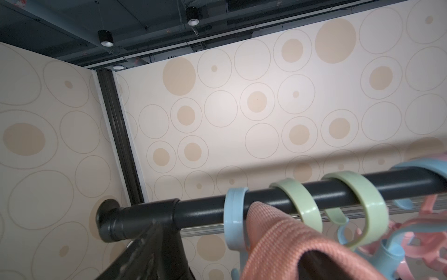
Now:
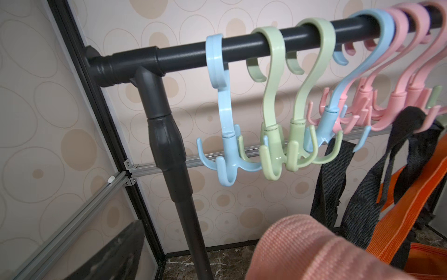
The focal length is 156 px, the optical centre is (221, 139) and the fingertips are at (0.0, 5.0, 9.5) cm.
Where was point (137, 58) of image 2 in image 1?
[152, 215]
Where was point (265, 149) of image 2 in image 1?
out of view
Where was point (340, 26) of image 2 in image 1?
[385, 182]
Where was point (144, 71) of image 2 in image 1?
[157, 228]
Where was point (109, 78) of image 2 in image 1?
[116, 236]
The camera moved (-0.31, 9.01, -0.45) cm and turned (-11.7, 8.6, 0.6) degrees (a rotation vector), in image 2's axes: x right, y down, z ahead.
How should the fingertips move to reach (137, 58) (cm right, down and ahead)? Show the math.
In image 1: (152, 215)
Lens distortion: small
Corrected for the turn = (152, 215) rotated by (11.7, -8.6, -0.6) degrees = (129, 184)
Parallax in y = 184 - 58 = 126 px
Pixels from centre = 184 - 139 = 45 px
Depth = (focal length * move down - pixels from centre * move ahead) / parallax = (156 * 9.01 - 45 * (-0.45)) / 126 = (1405.56 - (-20.25)) / 126 = 1425.81 / 126 = 11.3 cm
Right of the camera ≈ -6.1 cm
Down from the camera ≈ -5.5 cm
From the fingertips = (right, down, depth) - fingertips = (-6.1, -5.5, 11.3) - (0.0, 5.0, 9.5) = (-6.1, -10.5, 1.8) cm
Between the fingers? no
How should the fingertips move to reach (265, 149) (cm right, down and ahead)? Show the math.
In image 1: out of view, so can't triangulate
Estimated depth ≈ 14.6 cm
Right of the camera = (x - centre x) * depth / focal length = (265 - 221) * 14.6 / 156 = 4.1 cm
Down from the camera = (y - centre y) * depth / focal length = (149 - 139) * 14.6 / 156 = 0.9 cm
From the fingertips = (right, down, depth) - fingertips = (4.1, 0.9, 14.6) - (0.0, 5.0, 9.5) = (4.1, -4.1, 5.1) cm
Between the fingers? no
